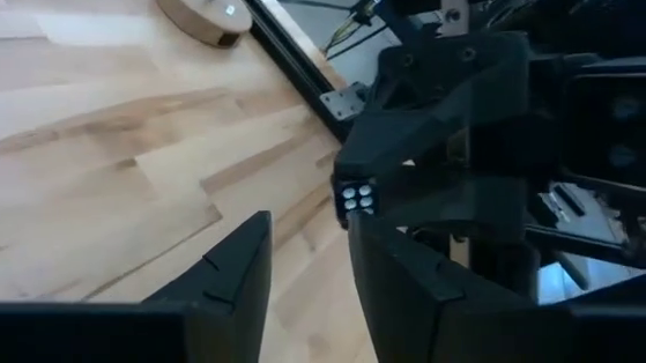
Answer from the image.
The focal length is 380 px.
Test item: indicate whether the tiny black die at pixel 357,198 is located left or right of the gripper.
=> right
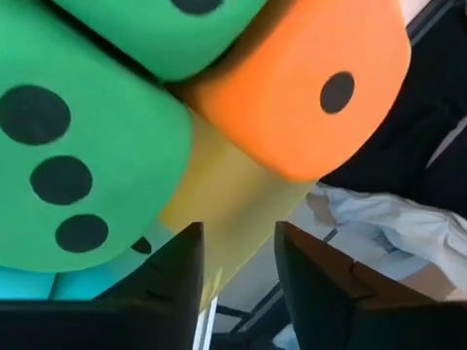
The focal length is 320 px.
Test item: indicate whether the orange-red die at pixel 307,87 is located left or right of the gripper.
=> right
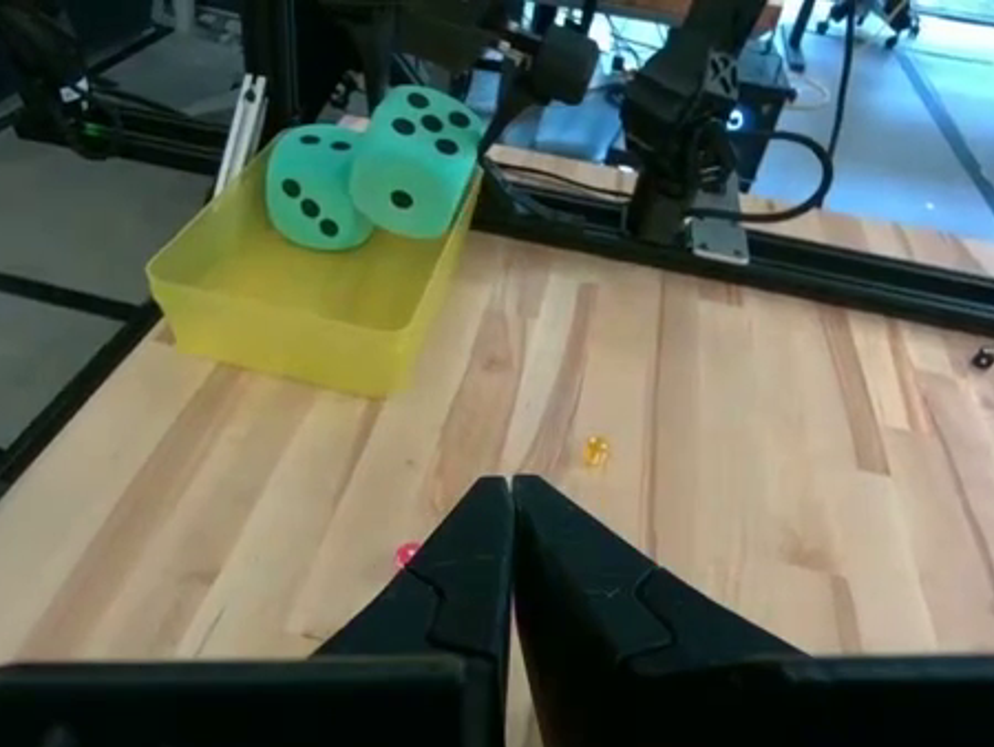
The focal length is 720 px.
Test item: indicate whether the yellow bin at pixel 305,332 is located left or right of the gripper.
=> left
